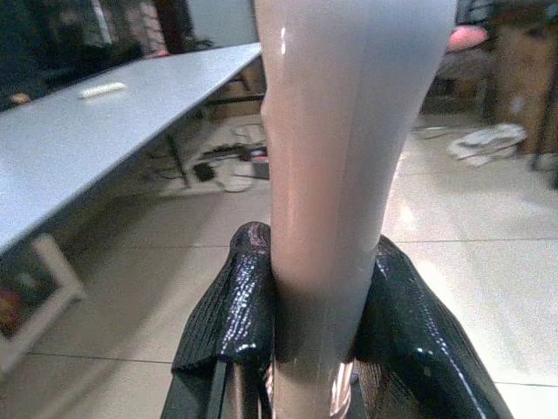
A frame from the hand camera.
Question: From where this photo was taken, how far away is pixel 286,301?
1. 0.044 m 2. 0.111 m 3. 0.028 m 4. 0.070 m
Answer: 4

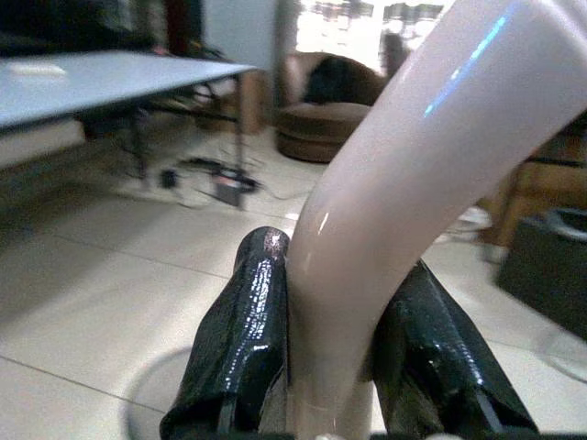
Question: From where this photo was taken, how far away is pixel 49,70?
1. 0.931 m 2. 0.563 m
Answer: 1

